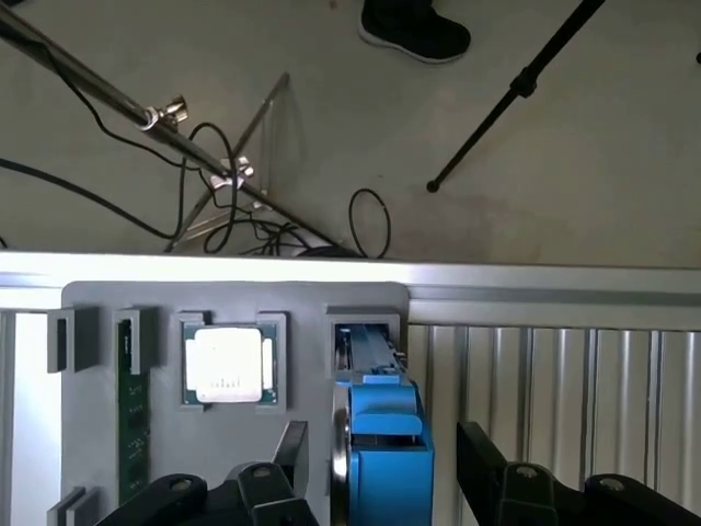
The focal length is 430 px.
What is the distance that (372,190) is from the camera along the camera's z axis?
1097 mm

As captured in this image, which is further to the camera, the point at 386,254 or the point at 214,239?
the point at 386,254

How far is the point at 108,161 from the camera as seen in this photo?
1103 mm

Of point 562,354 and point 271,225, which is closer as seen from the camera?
point 562,354

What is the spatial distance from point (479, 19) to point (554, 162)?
42.5 cm

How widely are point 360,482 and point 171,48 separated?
1.265m

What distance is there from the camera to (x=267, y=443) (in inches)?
10.11

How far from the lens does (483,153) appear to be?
1.104 meters

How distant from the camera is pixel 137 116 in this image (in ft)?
1.373

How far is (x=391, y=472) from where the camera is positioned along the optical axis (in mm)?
105

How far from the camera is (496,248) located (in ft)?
3.594

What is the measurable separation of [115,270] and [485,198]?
98.8cm

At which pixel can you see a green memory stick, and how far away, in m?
[134, 415], 0.244 m

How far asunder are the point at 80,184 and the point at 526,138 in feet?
3.795

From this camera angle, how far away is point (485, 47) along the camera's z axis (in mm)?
1116

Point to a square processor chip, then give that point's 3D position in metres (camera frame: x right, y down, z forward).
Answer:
[227,365], at (-0.069, 0.055, 0.243)

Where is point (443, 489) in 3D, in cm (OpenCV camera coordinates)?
(5.8, 13.7, 26.4)

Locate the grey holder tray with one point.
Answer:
(110, 482)

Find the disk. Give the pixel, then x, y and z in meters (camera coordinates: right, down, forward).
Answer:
(385, 437), at (0.009, 0.042, 0.107)

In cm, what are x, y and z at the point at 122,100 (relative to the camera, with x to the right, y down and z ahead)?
(-20.6, -15.2, 38.6)

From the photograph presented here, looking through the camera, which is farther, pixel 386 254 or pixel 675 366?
pixel 386 254

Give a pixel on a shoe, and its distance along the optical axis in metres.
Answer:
(415, 27), 1.083 metres
